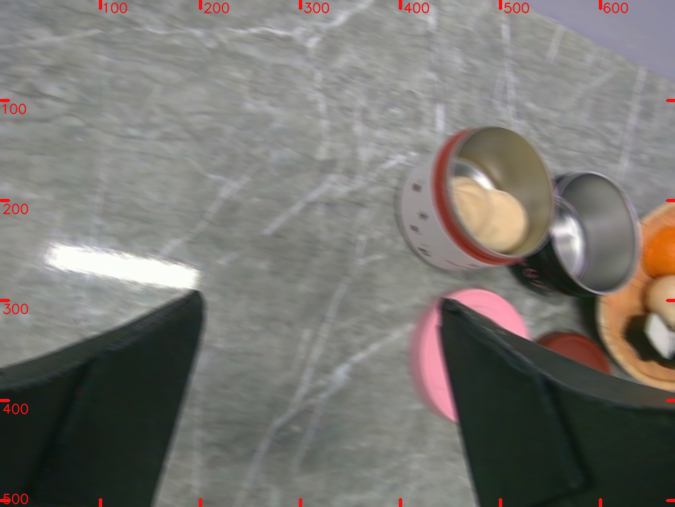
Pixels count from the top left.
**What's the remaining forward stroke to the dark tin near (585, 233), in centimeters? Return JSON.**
{"result_cm": 22.4}

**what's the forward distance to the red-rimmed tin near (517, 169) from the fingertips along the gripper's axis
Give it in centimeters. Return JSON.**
{"result_cm": 21.2}

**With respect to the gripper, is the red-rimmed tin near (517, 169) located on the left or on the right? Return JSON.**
{"result": "right"}

